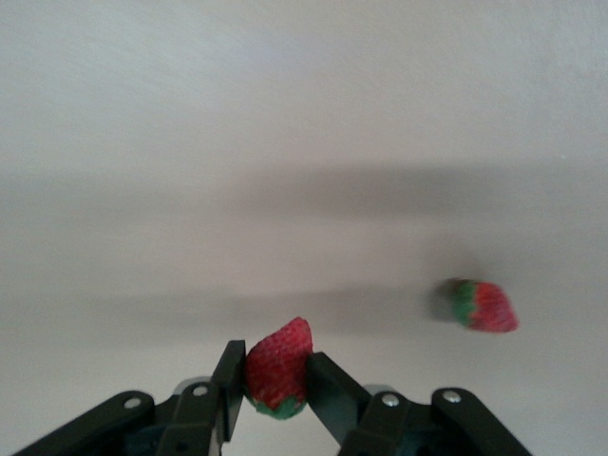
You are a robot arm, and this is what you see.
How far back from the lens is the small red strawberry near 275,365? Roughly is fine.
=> 14 centimetres
